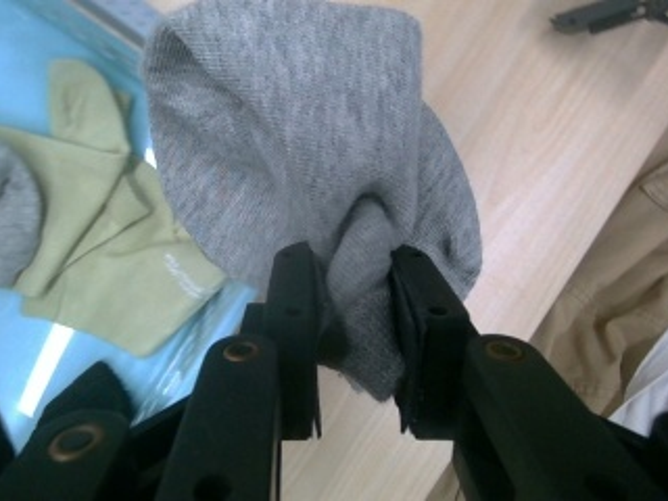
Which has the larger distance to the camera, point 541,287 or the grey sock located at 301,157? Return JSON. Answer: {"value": "point 541,287"}
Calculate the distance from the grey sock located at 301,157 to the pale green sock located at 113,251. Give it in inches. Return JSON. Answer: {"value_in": 6.7}
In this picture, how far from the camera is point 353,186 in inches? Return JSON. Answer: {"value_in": 3.9}
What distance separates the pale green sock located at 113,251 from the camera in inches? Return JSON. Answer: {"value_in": 8.9}
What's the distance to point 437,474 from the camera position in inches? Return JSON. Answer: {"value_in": 11.3}
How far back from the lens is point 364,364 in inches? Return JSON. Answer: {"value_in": 3.6}
